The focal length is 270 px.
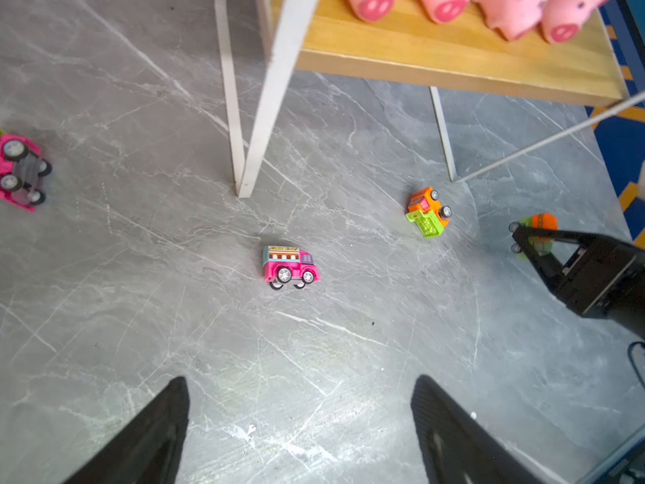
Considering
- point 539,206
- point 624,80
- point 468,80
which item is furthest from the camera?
point 539,206

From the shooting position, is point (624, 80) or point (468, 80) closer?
point (468, 80)

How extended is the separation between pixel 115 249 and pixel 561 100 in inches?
14.02

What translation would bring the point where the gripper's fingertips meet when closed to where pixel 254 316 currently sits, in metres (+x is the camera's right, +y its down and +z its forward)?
(-0.055, 0.014, 0.148)

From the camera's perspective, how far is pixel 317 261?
0.907 ft

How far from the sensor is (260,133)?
6.41 inches

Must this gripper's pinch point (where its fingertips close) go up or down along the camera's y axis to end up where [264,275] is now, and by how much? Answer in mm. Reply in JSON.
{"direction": "up", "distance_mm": 20}

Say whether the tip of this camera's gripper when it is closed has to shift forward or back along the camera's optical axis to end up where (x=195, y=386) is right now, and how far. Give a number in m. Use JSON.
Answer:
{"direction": "forward", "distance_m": 0.120}

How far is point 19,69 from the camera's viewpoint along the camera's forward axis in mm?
200

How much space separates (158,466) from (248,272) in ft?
0.580

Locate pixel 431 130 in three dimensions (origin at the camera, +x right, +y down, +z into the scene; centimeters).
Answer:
(14.6, -14.2, 37.7)

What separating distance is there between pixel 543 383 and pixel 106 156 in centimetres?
54.7

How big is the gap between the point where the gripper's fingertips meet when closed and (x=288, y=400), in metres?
0.171

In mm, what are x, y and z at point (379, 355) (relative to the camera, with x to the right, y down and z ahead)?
(57, 109, 287)

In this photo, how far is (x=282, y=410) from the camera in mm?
239

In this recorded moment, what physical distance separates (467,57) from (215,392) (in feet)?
0.924

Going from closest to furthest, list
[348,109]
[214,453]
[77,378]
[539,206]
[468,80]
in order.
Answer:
1. [468,80]
2. [77,378]
3. [214,453]
4. [348,109]
5. [539,206]

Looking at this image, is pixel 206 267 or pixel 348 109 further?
pixel 348 109

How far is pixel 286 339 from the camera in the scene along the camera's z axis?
0.824 feet

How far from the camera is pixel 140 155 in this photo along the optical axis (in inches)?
8.92

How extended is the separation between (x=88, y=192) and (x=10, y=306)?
0.300ft

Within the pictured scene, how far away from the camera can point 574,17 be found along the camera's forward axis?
18.2 cm

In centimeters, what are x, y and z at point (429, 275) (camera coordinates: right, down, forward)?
(12.5, 3.7, 33.1)

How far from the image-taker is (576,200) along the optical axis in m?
0.484

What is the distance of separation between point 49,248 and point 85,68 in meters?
0.149

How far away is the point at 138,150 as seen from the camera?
0.227m

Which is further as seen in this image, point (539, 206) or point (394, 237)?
point (539, 206)
